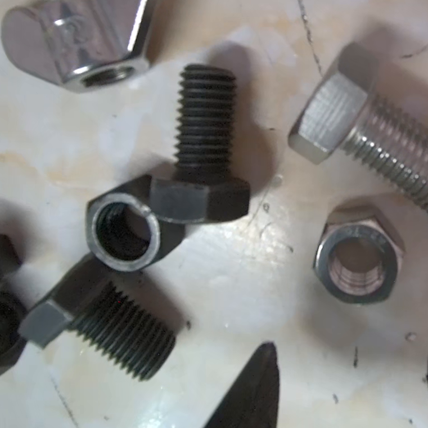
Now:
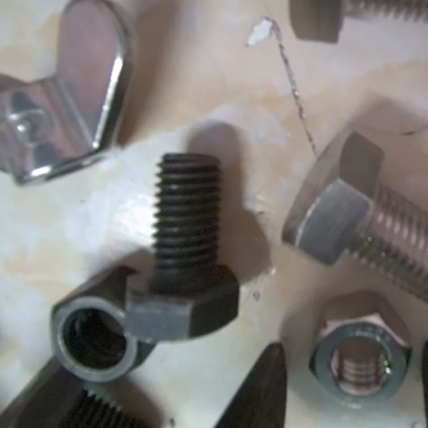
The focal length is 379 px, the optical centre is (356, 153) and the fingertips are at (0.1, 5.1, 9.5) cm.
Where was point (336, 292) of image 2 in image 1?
[336, 204]
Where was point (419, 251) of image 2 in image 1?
[409, 154]
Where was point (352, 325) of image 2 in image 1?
[350, 227]
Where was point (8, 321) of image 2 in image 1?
[49, 225]
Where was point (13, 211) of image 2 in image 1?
[56, 123]
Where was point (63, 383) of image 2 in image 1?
[95, 270]
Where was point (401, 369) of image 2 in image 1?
[394, 272]
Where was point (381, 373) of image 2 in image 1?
[376, 278]
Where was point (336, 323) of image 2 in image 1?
[336, 226]
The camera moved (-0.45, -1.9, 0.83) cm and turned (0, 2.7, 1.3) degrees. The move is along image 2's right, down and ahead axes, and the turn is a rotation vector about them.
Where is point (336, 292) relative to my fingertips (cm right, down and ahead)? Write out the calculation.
In image 1: (336, 204)
Lens distortion: small
Without the rotation = (336, 204) rotated by (0, -2.7, -1.3) degrees = (319, 205)
Disparity in y = 205 - 292 = -87 px
Pixels from centre = 205 - 153 = 52 px
Depth = (focal length * move down - pixels from centre * move ahead) / disparity = (379 * (-1.9) - 52 * 0.83) / (-87) = (-720.1 - 43.16) / (-87) = -763.26 / (-87) = 8.8 cm
Right of the camera ≈ -0.5 cm
Down from the camera ≈ 3.0 cm
From the fingertips = (right, down, depth) - fingertips = (-0.5, 3.0, 8.8) - (0.1, 5.1, 9.5) = (-0.6, -2.1, -0.7) cm
Between the fingers? no
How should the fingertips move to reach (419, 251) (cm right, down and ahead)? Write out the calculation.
In image 1: (409, 154)
Lens distortion: small
Without the rotation = (409, 154) rotated by (0, -2.7, -1.3) degrees = (391, 153)
Disparity in y = 153 - 251 = -98 px
Pixels from centre = 153 - 153 = 0 px
Depth = (focal length * move down - pixels from centre * move ahead) / disparity = (379 * (-1.9) - 0 * 0.83) / (-98) = (-720.1 - 0) / (-98) = -720.1 / (-98) = 7.3 cm
Right of the camera = (x - centre x) * depth / focal length = (419 - 356) * 7.3 / 379 = 1.2 cm
Down from the camera = (y - centre y) * depth / focal length = (251 - 153) * 7.3 / 379 = 1.9 cm
From the fingertips = (right, down, depth) - fingertips = (1.2, 1.9, 7.3) - (0.1, 5.1, 9.5) = (1.1, -3.2, -2.2) cm
Between the fingers? no
